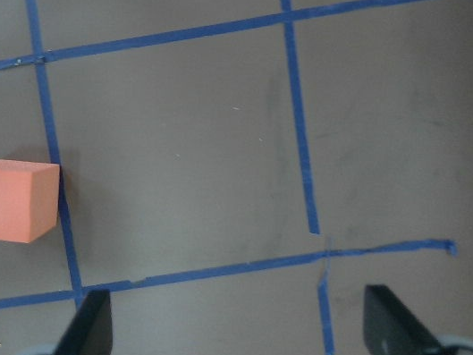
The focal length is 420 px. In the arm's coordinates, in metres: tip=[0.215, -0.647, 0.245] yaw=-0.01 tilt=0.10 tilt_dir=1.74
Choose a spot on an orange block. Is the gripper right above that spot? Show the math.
Orange block: at (12, 195)
Where the gripper would land: (223, 206)
Offset right in the picture ≈ -0.179 m
Offset up in the picture ≈ 0.021 m
Picture right, in the arm's axes = (cos(yaw), sin(yaw)) = (cos(-0.01), sin(-0.01)) = (1.000, -0.010)
Picture up, in the arm's axes = (-sin(yaw), cos(yaw)) = (0.010, 1.000)
Move = offset right × picture right + offset up × picture up = -0.179 × (1.000, -0.010) + 0.021 × (0.010, 1.000) = (-0.179, 0.023) m
New position = tip + move = (0.215, -0.647) + (-0.179, 0.023) = (0.036, -0.624) m
Distance to move = √((-0.179)² + 0.023²) = 0.180 m
Lined up (within 0.02 m)? 0.180 ≥ 0.02, so no
